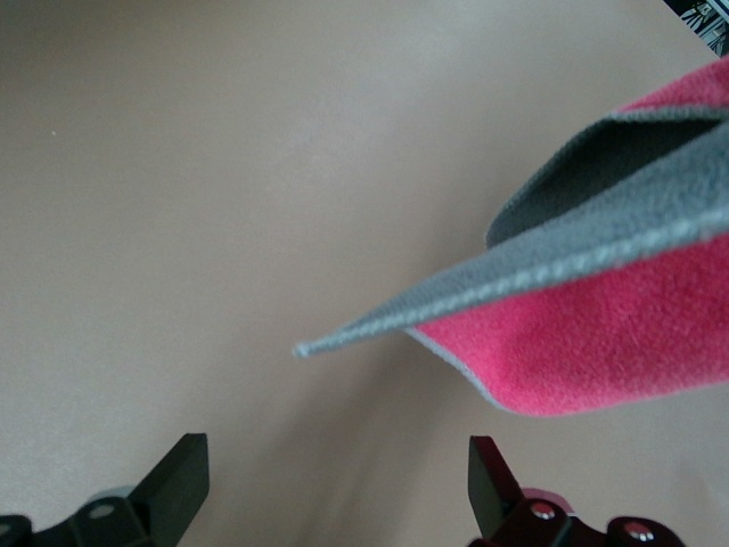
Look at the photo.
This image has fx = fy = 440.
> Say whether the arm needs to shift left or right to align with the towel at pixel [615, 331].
Right
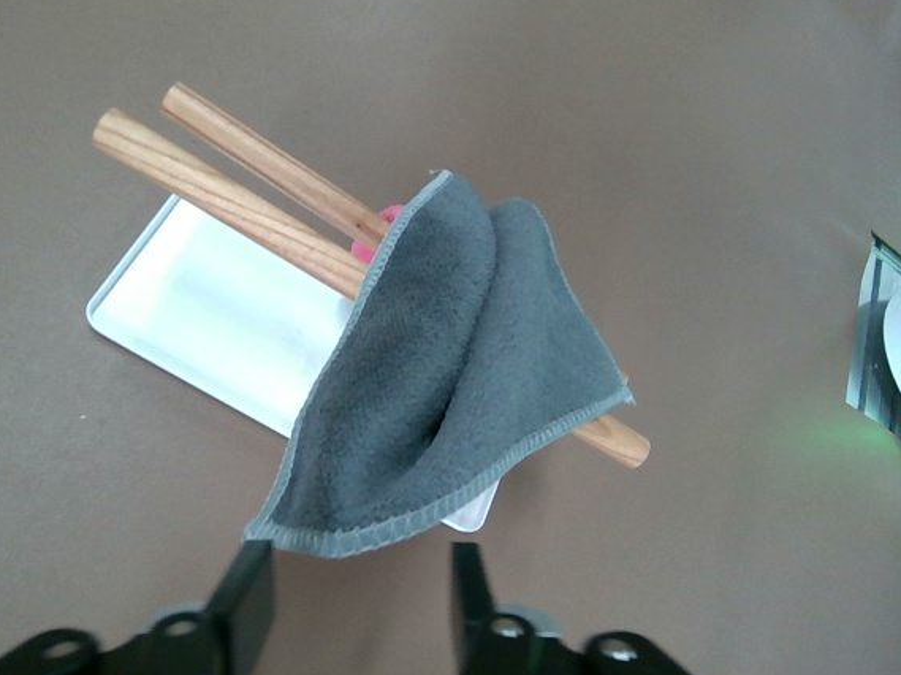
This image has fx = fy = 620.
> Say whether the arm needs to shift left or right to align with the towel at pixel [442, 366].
Right
